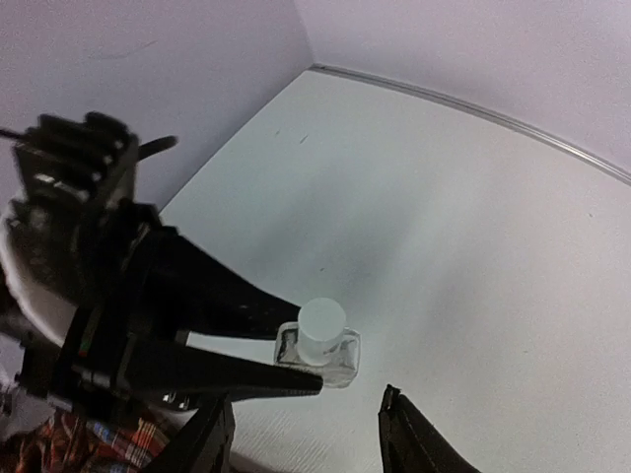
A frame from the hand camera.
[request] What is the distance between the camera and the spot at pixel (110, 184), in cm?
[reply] around 6.9 cm
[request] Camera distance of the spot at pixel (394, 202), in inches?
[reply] around 18.5 in
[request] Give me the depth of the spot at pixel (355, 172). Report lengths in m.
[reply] around 0.519 m
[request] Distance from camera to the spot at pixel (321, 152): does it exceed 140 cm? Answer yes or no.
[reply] no
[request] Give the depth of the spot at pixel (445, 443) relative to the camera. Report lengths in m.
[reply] around 0.064 m
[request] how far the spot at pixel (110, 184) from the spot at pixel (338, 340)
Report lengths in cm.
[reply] around 8.4 cm
